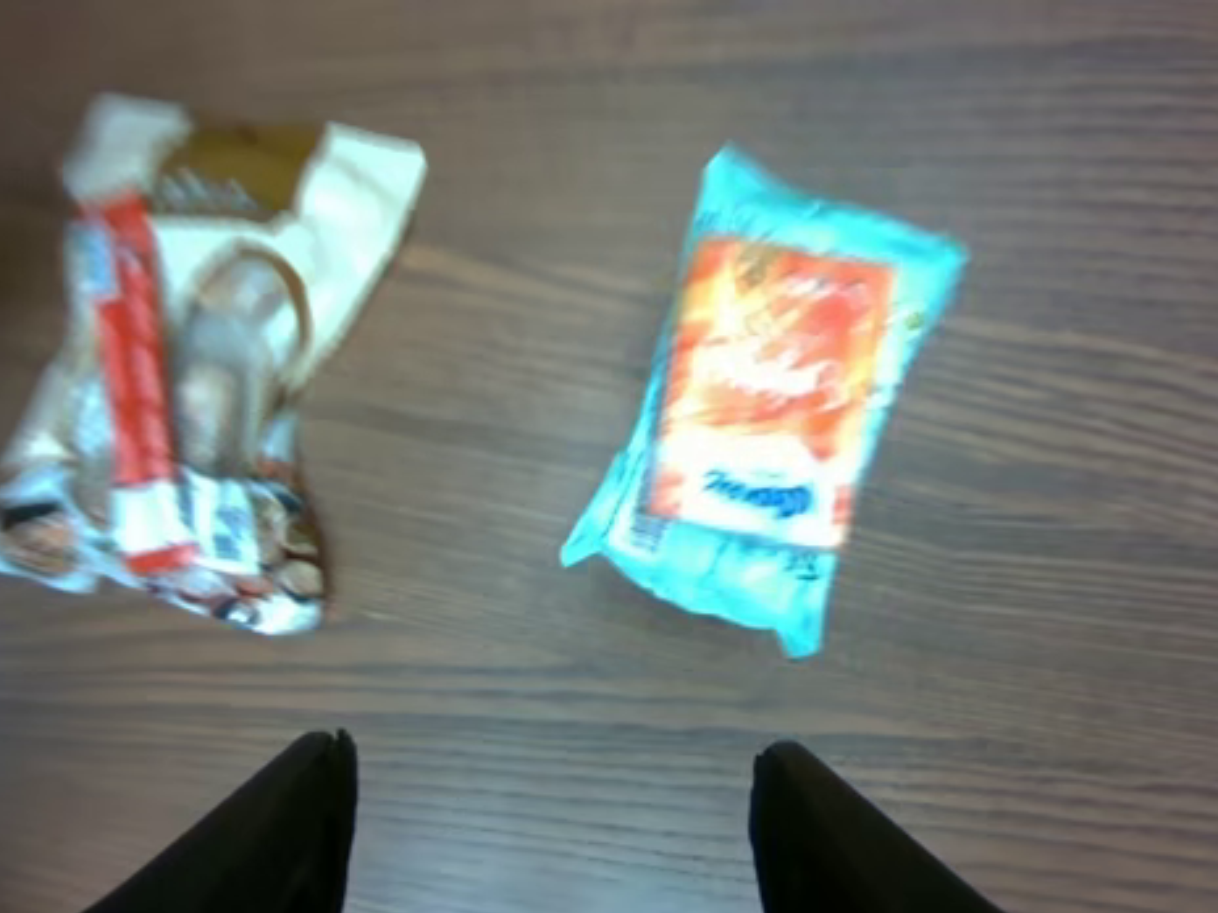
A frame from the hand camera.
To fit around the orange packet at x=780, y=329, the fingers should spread 5.2 centimetres.
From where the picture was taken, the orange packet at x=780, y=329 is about 21.9 centimetres away.
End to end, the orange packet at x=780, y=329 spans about 7.4 centimetres.
